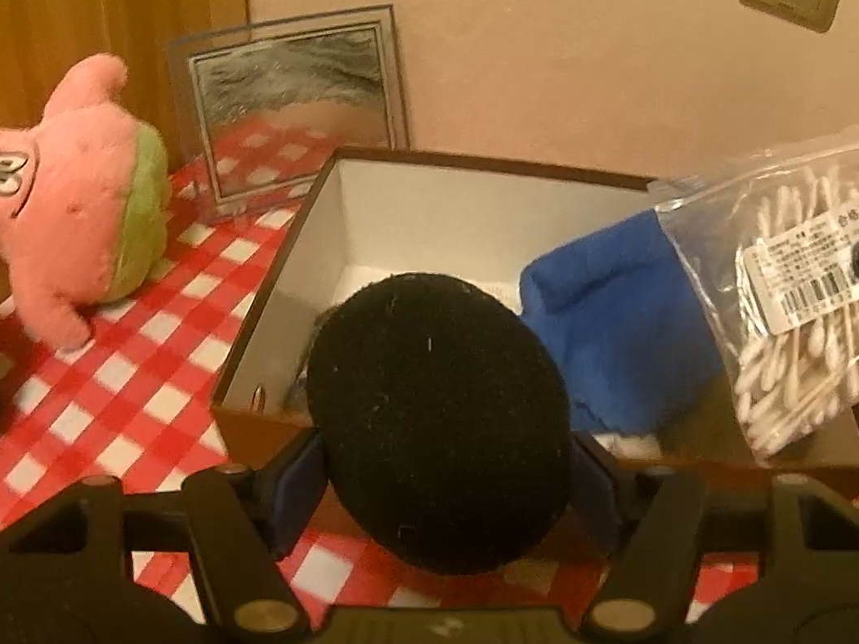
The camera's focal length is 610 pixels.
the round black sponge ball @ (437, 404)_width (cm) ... 5.8
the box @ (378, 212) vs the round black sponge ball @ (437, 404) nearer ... round black sponge ball
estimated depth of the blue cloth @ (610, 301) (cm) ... 41.3
